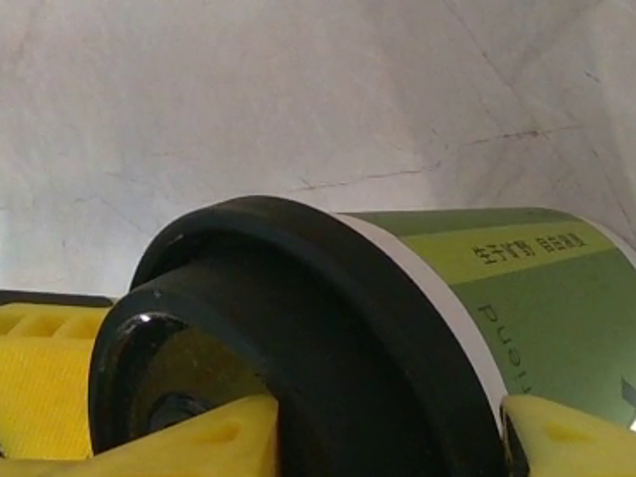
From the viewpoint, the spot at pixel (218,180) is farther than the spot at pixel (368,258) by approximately 0.20 m.
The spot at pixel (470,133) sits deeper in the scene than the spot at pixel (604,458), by 0.14 m.
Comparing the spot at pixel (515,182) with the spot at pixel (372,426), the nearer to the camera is the spot at pixel (372,426).
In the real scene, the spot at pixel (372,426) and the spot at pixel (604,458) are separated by 0.03 m, point to point.
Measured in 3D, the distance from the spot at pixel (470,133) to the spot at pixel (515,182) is 0.02 m.
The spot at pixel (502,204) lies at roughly 0.20 m from the camera.
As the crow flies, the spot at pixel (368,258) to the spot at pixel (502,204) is 0.11 m.
